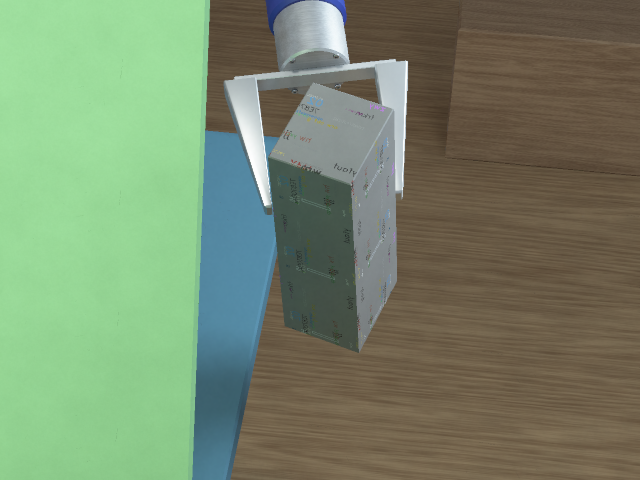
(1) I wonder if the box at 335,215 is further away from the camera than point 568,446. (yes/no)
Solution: No.
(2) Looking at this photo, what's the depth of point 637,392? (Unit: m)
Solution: I'd estimate 3.04 m.
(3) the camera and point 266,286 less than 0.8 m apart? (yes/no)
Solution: No.
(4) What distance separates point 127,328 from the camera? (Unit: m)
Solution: 1.03 m.
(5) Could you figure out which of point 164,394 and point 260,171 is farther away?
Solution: Point 260,171, I'd say.
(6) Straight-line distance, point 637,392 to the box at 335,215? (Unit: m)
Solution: Looks like 1.72 m.
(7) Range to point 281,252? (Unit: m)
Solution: I'd say 1.47 m.
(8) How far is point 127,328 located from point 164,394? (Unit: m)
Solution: Estimated: 0.04 m.
